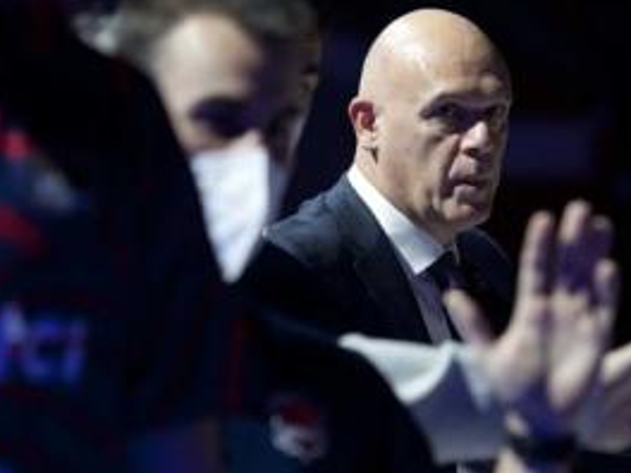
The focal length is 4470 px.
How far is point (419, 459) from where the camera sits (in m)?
5.24

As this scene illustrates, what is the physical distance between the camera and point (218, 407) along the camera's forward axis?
4.66 metres

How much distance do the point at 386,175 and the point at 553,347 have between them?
12.1 feet

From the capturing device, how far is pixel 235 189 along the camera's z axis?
16.7 ft

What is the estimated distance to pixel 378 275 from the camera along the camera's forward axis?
7.60 meters

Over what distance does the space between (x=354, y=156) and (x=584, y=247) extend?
4.17 meters

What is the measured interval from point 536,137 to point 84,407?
14.5 m

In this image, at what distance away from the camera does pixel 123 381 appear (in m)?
4.55

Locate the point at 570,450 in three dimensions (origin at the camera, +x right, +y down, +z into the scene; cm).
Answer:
(26, 22, 464)

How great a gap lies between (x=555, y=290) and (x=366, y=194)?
3.63 meters

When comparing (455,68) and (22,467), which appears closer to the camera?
(22,467)

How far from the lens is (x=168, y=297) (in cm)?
462

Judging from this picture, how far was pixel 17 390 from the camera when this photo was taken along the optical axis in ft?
14.5

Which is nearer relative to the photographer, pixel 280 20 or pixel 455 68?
pixel 280 20

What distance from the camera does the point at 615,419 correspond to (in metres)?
4.83

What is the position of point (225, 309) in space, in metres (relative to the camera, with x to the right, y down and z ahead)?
(-0.09, 0.08, 4.70)

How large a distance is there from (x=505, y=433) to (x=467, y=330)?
118 mm

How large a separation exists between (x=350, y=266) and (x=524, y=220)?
11042mm

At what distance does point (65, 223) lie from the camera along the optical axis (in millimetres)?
4470

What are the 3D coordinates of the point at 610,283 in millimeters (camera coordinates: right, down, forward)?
(298, 47, 4510)
